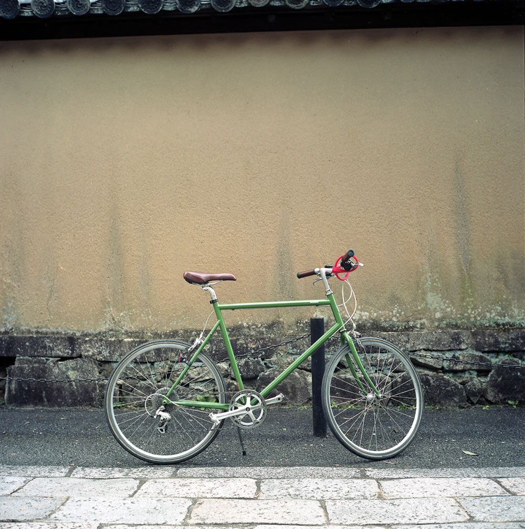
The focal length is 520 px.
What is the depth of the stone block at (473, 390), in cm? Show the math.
Edge pixels: (474, 377), (474, 404)
Actual span ≈ 25.1 cm
Span in the image = 404 − 377 = 27 px
Depth = focal length × actual span ÷ span in the image = 520 × 25.1 ÷ 27 = 483.4 cm
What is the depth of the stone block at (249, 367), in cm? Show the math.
Edge pixels: (238, 366), (264, 366)
Actual span ≈ 25.7 cm
Span in the image = 264 − 238 = 26 px
Depth = focal length × actual span ÷ span in the image = 520 × 25.7 ÷ 26 = 514.0 cm
